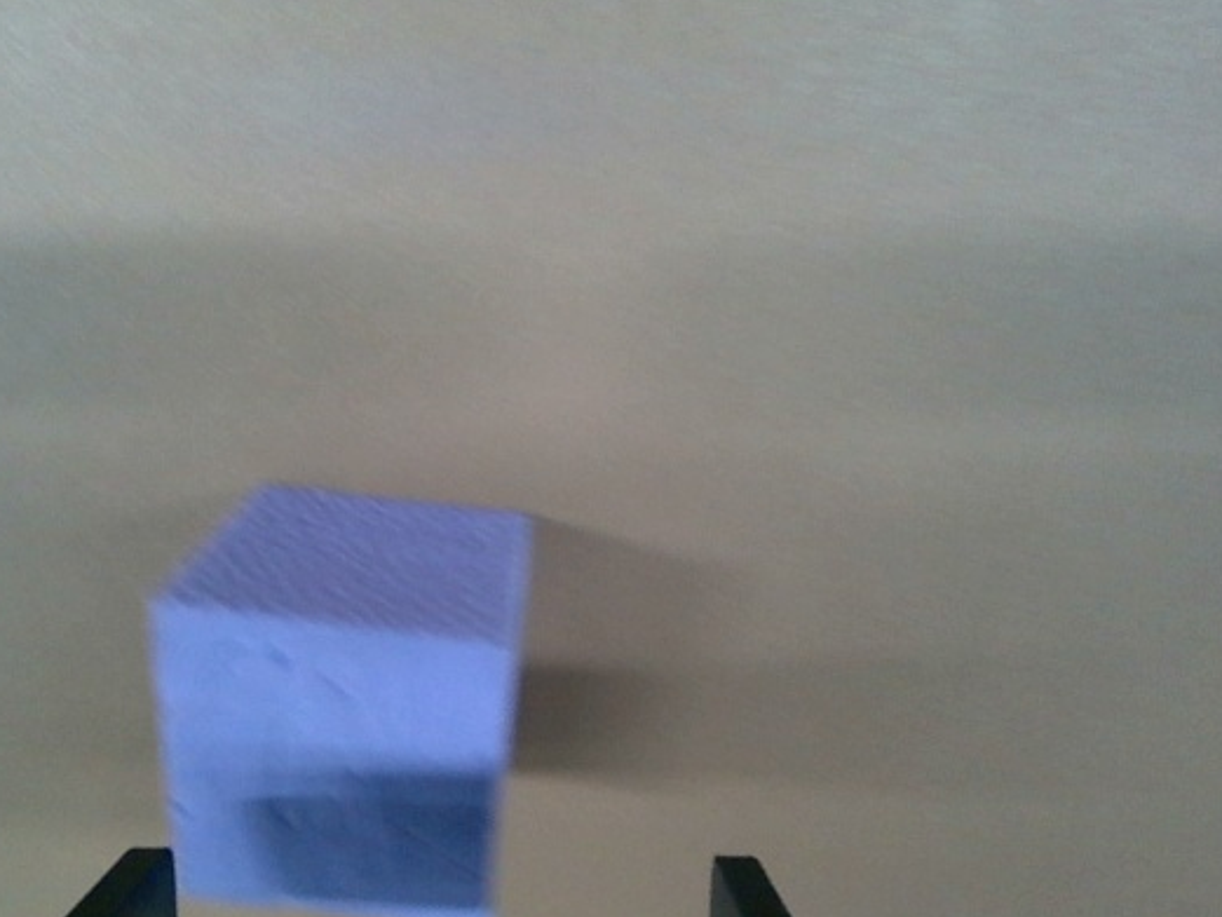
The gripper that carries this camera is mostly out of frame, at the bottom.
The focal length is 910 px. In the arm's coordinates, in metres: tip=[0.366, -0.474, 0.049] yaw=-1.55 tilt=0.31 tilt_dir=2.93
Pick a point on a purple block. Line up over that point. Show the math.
Purple block: at (345, 714)
Spot straight below the gripper: (445, 900)
Gap right in the image ~ -0.014 m
Gap up in the image ~ 0.040 m
Image right, in the arm's axes = (cos(yaw), sin(yaw)) = (cos(-1.55), sin(-1.55)) = (0.021, -1.000)
Image up, in the arm's axes = (-sin(yaw), cos(yaw)) = (1.000, 0.021)
Move = gap right * image right + gap up * image up = -0.014 * (0.021, -1.000) + 0.040 * (1.000, 0.021) = (0.040, 0.015) m
New position = tip + move = (0.366, -0.474) + (0.040, 0.015) = (0.406, -0.459) m
Distance to move = sqrt(0.040**2 + 0.015**2) = 0.043 m
Lined up already (within 0.02 m)? 0.043 >= 0.02, so no
